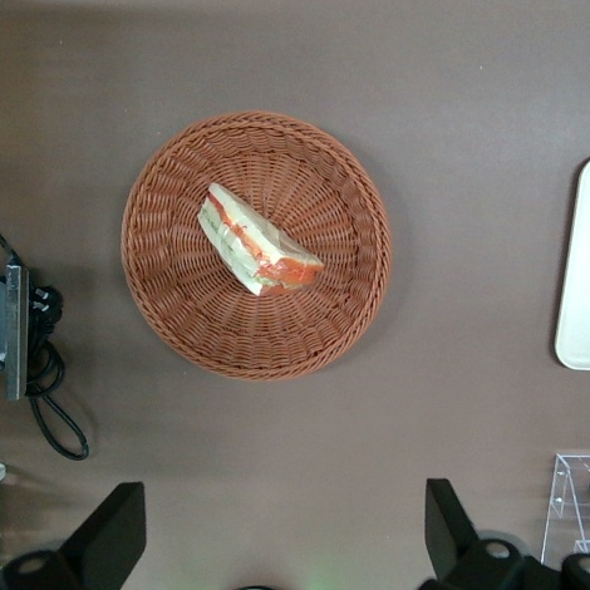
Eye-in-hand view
Query: I'm wondering whether the round reddish-brown wicker basket is less wide than 20 centimeters. Reply YES or NO.
Result: NO.
Query: How wide is the sandwich where the fingers would close on it? Answer in a sentence.
Result: The width of the sandwich is 6.3 centimeters.
Query: Which of the sandwich and the round reddish-brown wicker basket is at the greater distance from the camera? Answer in a sentence.
Result: Checking the sandwich against the round reddish-brown wicker basket, the farther from the camera turns out to be the round reddish-brown wicker basket.
